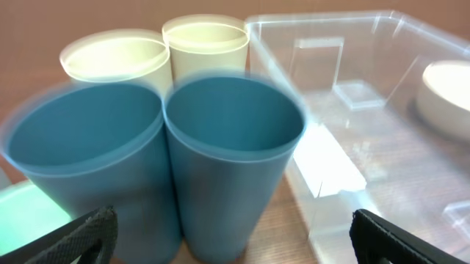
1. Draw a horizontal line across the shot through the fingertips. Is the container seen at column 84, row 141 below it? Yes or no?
no
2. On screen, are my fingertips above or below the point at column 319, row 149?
below
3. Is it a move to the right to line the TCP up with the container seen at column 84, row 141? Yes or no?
no
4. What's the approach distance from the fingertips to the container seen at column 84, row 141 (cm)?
9.5 cm
